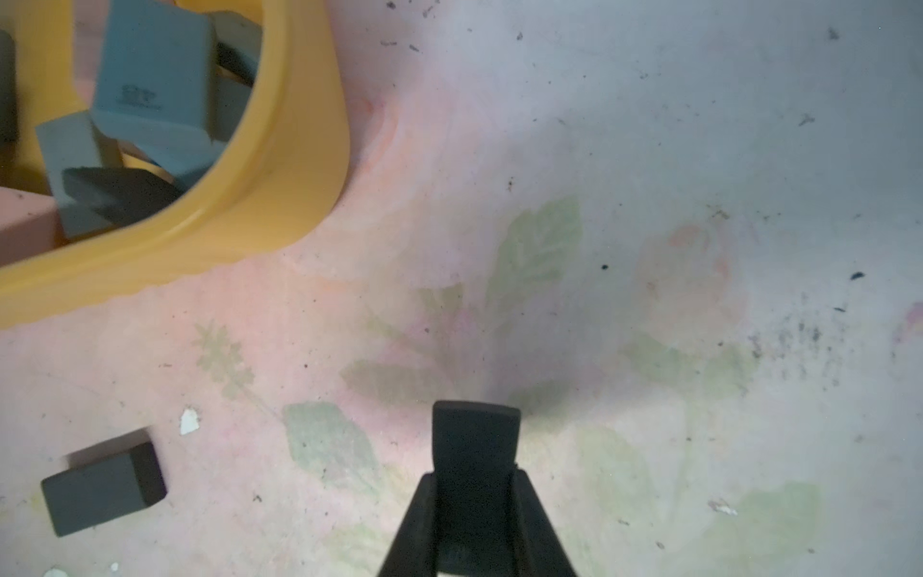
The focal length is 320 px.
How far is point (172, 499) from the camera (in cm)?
14.7
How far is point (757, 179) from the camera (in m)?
0.129
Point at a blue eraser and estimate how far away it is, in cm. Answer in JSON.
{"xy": [155, 81], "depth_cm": 9.5}
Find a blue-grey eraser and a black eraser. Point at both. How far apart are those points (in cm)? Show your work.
Blue-grey eraser: pixel (81, 147), depth ≈ 13.2 cm
Black eraser: pixel (94, 494), depth ≈ 13.9 cm
Difference in the image plane ≈ 13.6 cm
Depth difference = 13.9 − 13.2 = 0.7 cm
Distance = √(difference in the image plane² + depth difference²) = √(13.6² + 0.7²) = 13.6 cm
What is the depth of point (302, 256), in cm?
14.2
